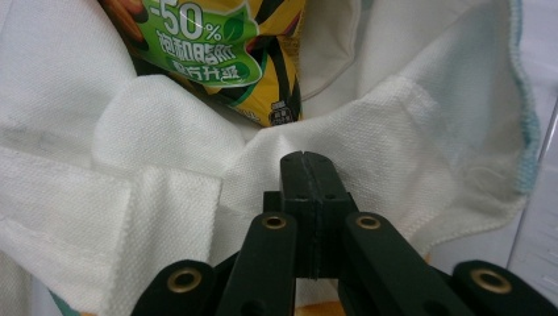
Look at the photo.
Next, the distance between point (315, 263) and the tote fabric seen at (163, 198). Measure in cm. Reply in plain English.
Roughly 6 centimetres.

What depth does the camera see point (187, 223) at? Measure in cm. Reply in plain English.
Roughly 10 centimetres from the viewpoint.

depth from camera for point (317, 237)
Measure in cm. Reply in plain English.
It's 8 centimetres away.

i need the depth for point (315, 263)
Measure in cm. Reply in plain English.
8 centimetres from the camera.

